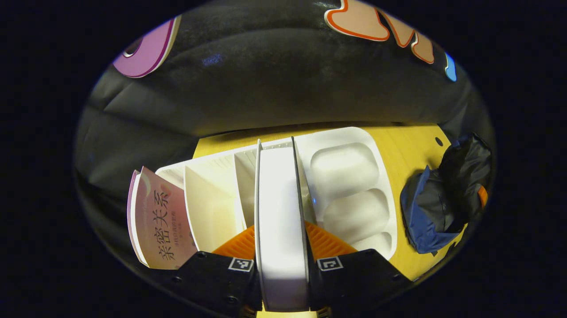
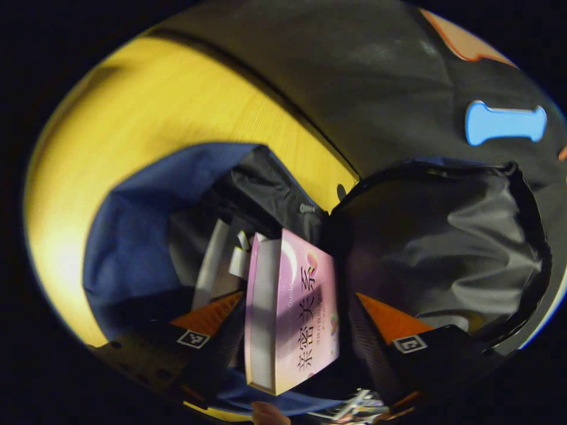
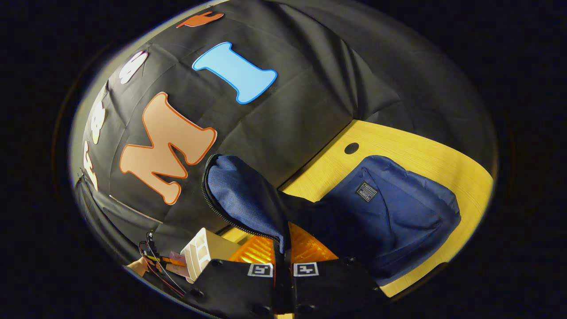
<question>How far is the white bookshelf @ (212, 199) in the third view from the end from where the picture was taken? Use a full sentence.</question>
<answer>The camera's distance to the white bookshelf @ (212, 199) in the third view from the end comes out to 21.5cm.</answer>
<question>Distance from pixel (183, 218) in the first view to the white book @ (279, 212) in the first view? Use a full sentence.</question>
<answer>Between the white book @ (279, 212) in the first view and pixel (183, 218) in the first view, the distance is 15.7cm.</answer>
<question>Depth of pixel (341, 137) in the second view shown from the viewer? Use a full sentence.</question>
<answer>The distance between the lens and pixel (341, 137) in the second view shown is 36.1cm.</answer>
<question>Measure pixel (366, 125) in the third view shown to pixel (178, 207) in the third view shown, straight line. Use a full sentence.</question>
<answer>The real-world distance between pixel (366, 125) in the third view shown and pixel (178, 207) in the third view shown is approximately 83.3cm.</answer>
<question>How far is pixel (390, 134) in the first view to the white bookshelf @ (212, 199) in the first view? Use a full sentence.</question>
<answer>The white bookshelf @ (212, 199) in the first view lies at a distance from pixel (390, 134) in the first view of about 53.2cm.</answer>
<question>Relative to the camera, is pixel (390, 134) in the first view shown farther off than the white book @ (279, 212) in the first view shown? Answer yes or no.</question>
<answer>yes</answer>
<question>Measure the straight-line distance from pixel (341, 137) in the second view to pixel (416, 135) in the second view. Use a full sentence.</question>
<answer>In the real scene, pixel (341, 137) in the second view and pixel (416, 135) in the second view are separated by 16.3cm, point to point.</answer>
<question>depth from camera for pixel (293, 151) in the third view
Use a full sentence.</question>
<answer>The scene depth at pixel (293, 151) in the third view is 49.7cm.</answer>
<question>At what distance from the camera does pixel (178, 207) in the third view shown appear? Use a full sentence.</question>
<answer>The z-distance from the camera to pixel (178, 207) in the third view shown is 42.5cm.</answer>
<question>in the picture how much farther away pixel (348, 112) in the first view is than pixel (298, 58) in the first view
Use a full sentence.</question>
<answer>Relative to the camera, pixel (348, 112) in the first view is deeper than pixel (298, 58) in the first view by 15.1cm.</answer>
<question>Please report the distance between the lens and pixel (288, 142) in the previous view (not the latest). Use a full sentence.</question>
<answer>The scene depth at pixel (288, 142) in the previous view (not the latest) is 31.1cm.</answer>
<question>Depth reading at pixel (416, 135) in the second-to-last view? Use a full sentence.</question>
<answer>Relative to the camera, pixel (416, 135) in the second-to-last view sits at a depth of 28.4cm.</answer>
